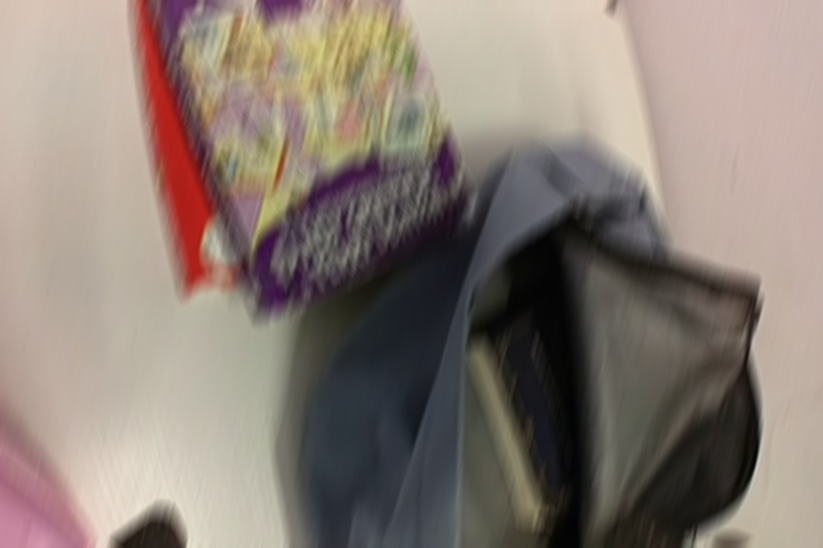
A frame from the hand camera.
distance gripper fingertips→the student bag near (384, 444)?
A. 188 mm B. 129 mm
B. 129 mm

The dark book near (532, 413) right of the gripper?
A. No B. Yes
B. Yes

